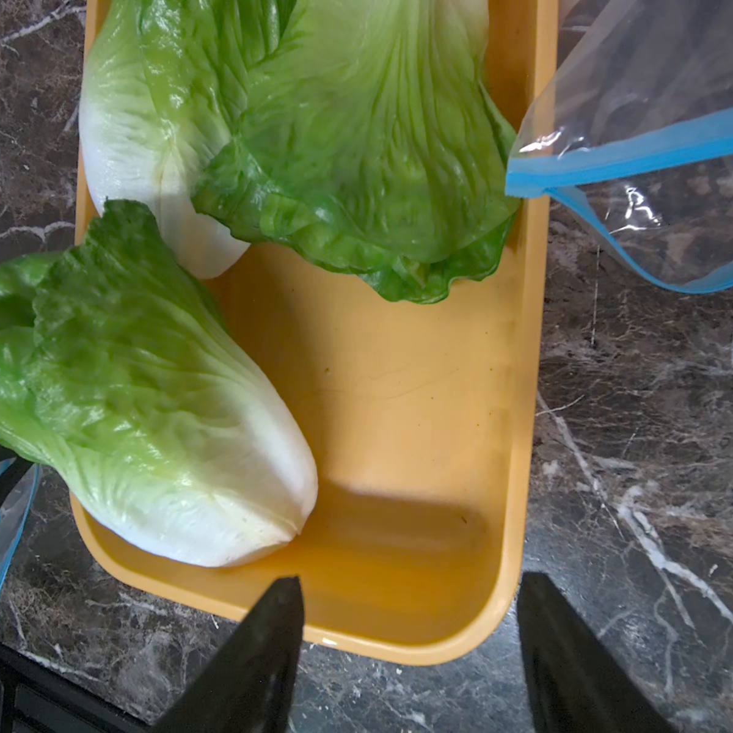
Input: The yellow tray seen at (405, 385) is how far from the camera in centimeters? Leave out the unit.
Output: 24.5
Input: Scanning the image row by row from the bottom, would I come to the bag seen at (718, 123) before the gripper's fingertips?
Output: No
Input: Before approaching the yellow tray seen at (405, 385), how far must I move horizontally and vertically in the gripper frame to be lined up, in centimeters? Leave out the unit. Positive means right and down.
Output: [-0.4, 3.2]
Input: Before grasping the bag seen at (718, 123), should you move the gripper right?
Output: Yes
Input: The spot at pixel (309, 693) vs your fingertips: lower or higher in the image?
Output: Lower
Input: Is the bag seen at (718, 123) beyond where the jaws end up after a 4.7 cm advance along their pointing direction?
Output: Yes
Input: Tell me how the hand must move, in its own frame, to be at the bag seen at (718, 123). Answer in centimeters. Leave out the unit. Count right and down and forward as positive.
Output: [8.6, -9.3, 7.0]
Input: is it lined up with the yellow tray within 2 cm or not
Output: No
